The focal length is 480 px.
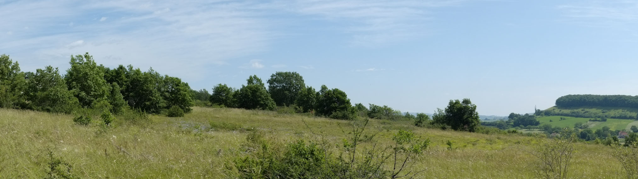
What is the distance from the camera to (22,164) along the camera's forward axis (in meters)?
9.11

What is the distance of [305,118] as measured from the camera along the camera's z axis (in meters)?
55.4

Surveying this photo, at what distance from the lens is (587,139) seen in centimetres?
4737

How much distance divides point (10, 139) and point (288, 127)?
25670 mm

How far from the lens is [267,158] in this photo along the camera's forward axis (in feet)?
27.3

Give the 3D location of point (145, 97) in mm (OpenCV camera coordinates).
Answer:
(-20703, 981, 57301)

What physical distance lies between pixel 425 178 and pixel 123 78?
5975cm

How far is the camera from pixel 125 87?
60.9 m

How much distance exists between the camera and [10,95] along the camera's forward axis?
45.5 metres

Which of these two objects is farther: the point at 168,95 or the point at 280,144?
the point at 168,95

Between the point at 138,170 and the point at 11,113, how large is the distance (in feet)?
79.3

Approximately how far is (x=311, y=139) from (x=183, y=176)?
246 centimetres

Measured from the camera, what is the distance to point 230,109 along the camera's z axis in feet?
214

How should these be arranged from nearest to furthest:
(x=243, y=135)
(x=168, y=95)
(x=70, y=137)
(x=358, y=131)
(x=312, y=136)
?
1. (x=358, y=131)
2. (x=312, y=136)
3. (x=70, y=137)
4. (x=243, y=135)
5. (x=168, y=95)

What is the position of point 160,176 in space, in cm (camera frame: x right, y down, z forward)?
(-280, 155, 844)

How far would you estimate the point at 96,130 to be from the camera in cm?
1658

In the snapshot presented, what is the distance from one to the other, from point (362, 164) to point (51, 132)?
11.7m

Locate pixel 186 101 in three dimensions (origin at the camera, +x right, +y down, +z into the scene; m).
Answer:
(-16.27, 1.51, 58.62)

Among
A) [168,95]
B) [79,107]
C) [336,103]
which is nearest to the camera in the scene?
[79,107]

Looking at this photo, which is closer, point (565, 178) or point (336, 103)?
point (565, 178)

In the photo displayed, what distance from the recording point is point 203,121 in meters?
41.2

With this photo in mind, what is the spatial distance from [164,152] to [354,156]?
468 cm
